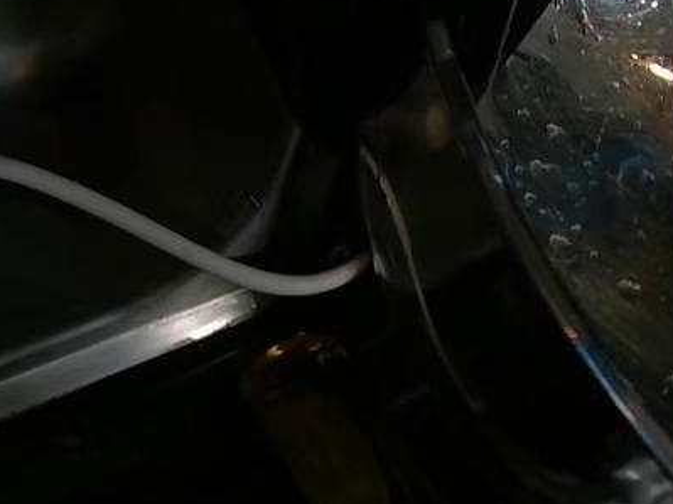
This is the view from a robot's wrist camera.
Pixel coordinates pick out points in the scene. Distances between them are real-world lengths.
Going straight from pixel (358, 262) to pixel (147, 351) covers 12 centimetres.
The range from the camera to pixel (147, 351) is 35 centimetres.
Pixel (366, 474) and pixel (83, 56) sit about 30 centimetres from each other.
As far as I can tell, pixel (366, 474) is 40 centimetres from the camera.
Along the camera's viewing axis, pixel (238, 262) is 36 centimetres out.
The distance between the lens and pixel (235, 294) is 37 centimetres.
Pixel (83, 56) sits 38 centimetres from the camera.
